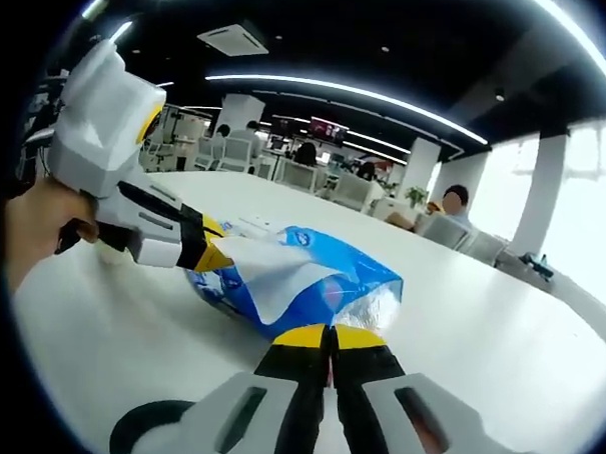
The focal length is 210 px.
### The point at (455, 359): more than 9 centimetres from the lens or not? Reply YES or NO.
YES.

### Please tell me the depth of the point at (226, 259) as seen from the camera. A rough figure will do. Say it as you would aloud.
Seventeen centimetres.

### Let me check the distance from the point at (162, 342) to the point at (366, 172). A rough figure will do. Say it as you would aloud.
Three hundred thirty-three centimetres.

